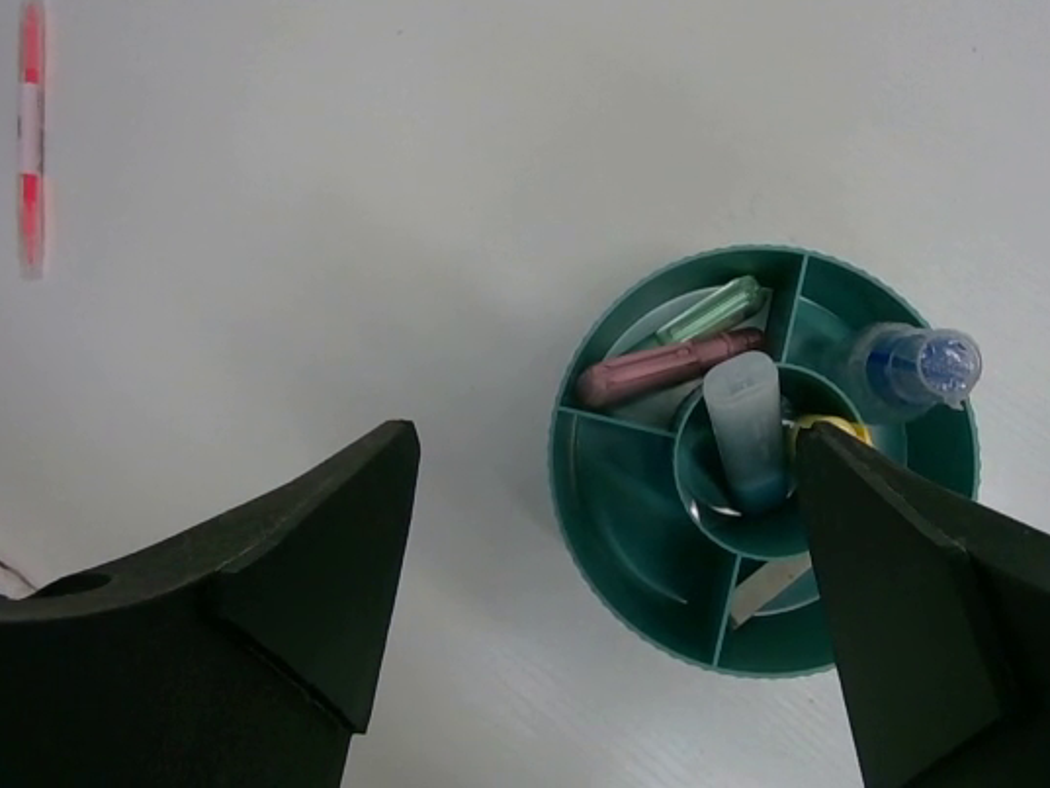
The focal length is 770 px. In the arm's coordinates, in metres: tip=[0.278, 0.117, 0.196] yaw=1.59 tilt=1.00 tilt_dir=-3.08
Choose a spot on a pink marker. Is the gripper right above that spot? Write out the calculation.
Pink marker: at (34, 6)
Spot straight below the gripper: (634, 438)
Error right in the image ≈ -0.317 m
Error up in the image ≈ 0.225 m
Image right, in the arm's axes = (cos(yaw), sin(yaw)) = (cos(1.59), sin(1.59)) = (-0.019, 1.000)
Image up, in the arm's axes = (-sin(yaw), cos(yaw)) = (-1.000, -0.019)
Move = error right × image right + error up × image up = -0.317 × (-0.019, 1.000) + 0.225 × (-1.000, -0.019) = (-0.219, -0.321) m
New position = tip + move = (0.278, 0.117) + (-0.219, -0.321) = (0.059, -0.204) m
Distance to move = √((-0.219)² + (-0.321)²) = 0.389 m
Lined up (within 0.02 m)? 0.389 ≥ 0.02, so no
